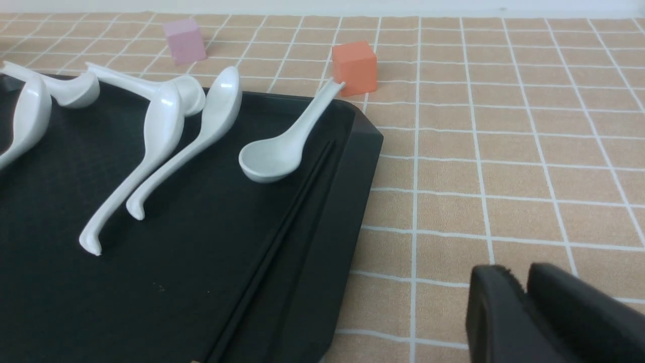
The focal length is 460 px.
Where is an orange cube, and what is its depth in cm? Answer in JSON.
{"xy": [355, 66], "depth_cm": 41.7}
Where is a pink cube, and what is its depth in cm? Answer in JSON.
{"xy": [183, 41], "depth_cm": 49.2}
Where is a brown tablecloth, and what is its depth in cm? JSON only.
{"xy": [504, 166], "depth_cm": 35.1}
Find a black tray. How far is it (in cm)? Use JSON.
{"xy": [348, 201], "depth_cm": 29.0}
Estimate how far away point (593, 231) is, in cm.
30.2
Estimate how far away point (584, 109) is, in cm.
39.9
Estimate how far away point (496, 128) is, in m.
0.386
